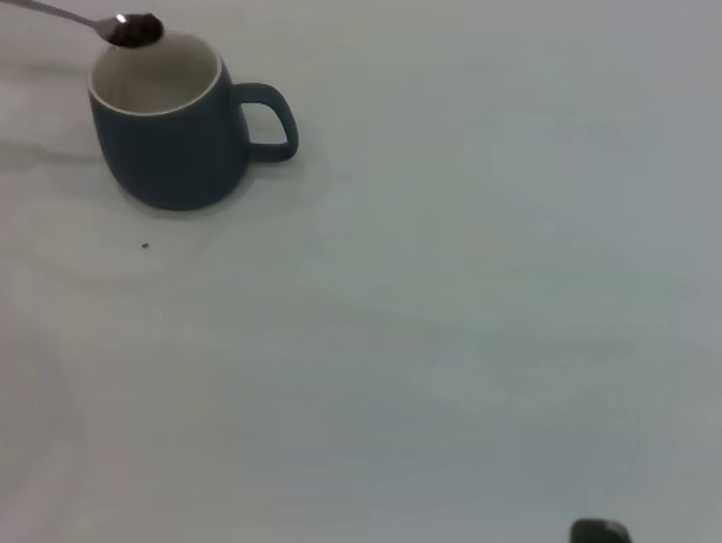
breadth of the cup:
4.6 inches.
